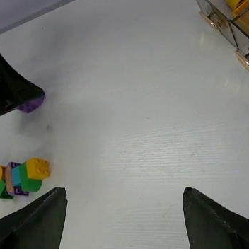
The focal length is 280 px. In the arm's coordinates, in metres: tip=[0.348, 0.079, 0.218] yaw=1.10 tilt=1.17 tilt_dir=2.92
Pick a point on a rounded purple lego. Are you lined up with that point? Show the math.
Rounded purple lego: at (30, 105)
Going straight down, the gripper lands at: (218, 210)
Gap right in the picture ≈ -0.323 m
Gap up in the picture ≈ 0.201 m
Picture right, in the arm's axes = (cos(yaw), sin(yaw)) = (cos(1.10), sin(1.10)) = (0.454, 0.891)
Picture up, in the arm's axes = (-sin(yaw), cos(yaw)) = (-0.891, 0.454)
Move = gap right · picture right + gap up · picture up = -0.323 · (0.454, 0.891) + 0.201 · (-0.891, 0.454) = (-0.326, -0.197) m
Goal = tip + move = (0.348, 0.079) + (-0.326, -0.197) = (0.022, -0.118) m
Length of the move = √((-0.326)² + (-0.197)²) = 0.381 m
Lined up (within 0.02 m)? 0.381 ≥ 0.02, so no
